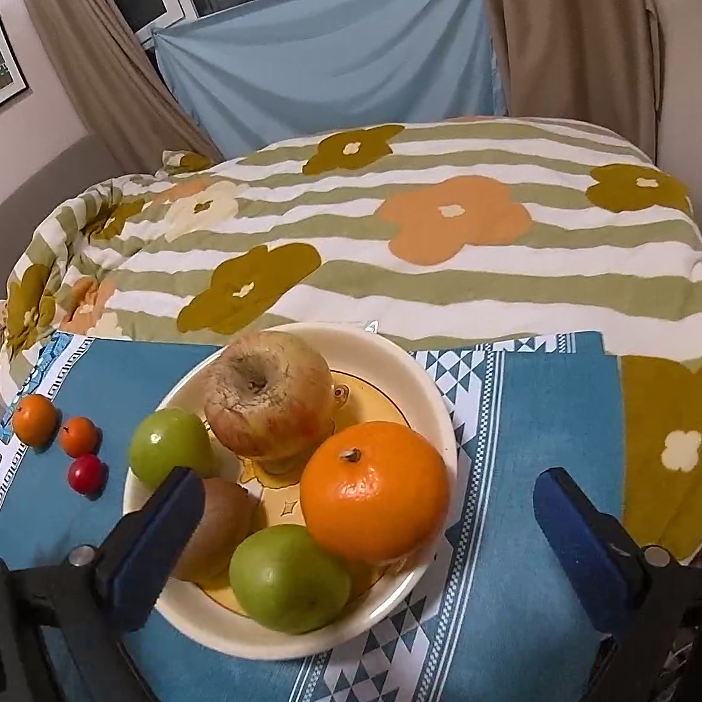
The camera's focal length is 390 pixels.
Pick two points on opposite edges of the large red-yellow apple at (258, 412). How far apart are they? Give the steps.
Real size ≈ 7.0 cm
Endpoints: (227, 448), (315, 349)
Size in pixels = √((315 - 227)² + (448 - 349)²) = 132 px
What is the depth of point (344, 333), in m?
0.240
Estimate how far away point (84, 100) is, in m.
1.117
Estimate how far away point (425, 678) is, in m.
0.136
